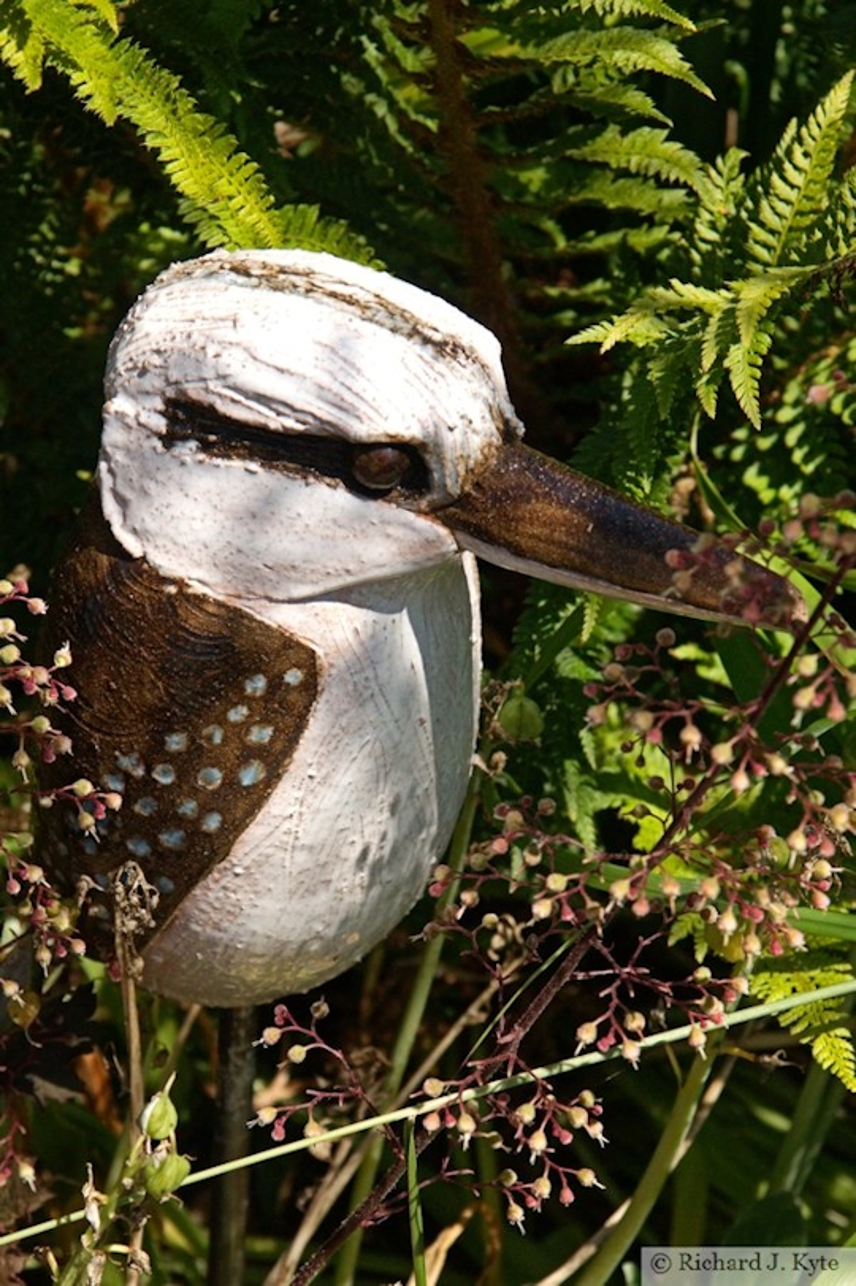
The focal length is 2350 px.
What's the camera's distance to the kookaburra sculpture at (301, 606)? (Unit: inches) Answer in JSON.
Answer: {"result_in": 24.8}
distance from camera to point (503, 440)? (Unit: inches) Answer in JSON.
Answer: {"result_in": 25.0}
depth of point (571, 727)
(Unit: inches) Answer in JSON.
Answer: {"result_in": 32.5}
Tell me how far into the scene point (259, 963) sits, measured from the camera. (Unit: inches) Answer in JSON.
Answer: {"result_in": 26.2}
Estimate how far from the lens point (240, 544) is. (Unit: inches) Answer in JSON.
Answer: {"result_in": 24.5}
